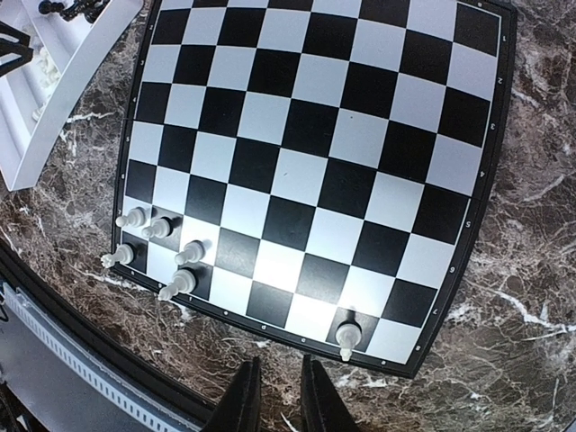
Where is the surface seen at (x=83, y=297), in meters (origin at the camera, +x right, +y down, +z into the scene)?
(-0.232, 0.095, 0.305)

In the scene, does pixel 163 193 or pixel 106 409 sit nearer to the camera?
pixel 163 193

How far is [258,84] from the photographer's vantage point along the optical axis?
19.2 centimetres

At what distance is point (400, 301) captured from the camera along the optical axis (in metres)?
0.192

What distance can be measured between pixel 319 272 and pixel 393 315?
6.1 cm

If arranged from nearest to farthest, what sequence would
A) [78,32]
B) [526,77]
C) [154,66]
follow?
[526,77] → [154,66] → [78,32]

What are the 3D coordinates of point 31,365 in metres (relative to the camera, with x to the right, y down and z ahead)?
(-0.471, 0.282, 0.404)

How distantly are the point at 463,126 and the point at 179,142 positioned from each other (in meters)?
0.195

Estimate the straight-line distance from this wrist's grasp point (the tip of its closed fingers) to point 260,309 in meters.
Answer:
0.130

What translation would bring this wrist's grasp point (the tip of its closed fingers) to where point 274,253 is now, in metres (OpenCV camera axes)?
(-0.004, -0.027, 0.116)

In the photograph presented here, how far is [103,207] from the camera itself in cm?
27.0

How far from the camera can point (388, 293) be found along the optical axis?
194mm

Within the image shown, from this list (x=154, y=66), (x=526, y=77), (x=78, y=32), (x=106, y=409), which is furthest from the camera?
(x=106, y=409)

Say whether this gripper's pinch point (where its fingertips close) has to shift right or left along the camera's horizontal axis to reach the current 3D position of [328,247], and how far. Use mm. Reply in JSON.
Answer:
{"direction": "right", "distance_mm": 31}

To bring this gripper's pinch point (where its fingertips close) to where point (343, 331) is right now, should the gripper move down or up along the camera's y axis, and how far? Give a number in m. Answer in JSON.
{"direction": "down", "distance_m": 0.027}

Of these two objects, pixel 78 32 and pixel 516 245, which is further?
pixel 78 32

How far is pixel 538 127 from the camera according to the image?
159 millimetres

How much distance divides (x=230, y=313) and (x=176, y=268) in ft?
0.184

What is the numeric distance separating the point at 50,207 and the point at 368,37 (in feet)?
1.204

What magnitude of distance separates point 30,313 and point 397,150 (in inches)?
20.89

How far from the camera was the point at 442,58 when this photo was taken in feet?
0.516

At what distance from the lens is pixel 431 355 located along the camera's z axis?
0.208 metres

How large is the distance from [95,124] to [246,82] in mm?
169

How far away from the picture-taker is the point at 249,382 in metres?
0.076

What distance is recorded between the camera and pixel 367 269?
195mm

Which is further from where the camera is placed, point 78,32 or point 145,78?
point 78,32

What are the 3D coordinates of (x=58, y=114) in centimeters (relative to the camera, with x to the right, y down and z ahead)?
(-22.8, -10.5, 24.9)
